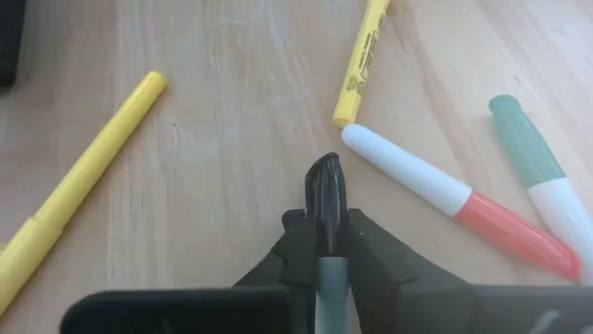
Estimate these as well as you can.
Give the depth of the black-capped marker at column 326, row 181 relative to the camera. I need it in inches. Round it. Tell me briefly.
About 4 inches.
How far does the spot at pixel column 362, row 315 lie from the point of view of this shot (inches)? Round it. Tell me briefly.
Estimated at 3 inches.
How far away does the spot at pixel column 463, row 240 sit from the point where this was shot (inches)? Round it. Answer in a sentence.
It's roughly 4 inches from the lens.
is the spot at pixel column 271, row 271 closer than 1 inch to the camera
No
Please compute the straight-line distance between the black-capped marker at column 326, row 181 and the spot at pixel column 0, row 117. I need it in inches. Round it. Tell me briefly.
Best guess: 6 inches.
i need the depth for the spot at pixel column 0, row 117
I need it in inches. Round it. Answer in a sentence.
It's about 5 inches away.
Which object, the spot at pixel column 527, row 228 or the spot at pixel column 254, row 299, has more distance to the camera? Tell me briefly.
the spot at pixel column 527, row 228
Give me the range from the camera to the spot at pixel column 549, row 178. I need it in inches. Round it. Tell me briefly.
Close to 4 inches.
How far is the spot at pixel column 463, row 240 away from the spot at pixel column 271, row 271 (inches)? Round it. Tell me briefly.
Roughly 3 inches.
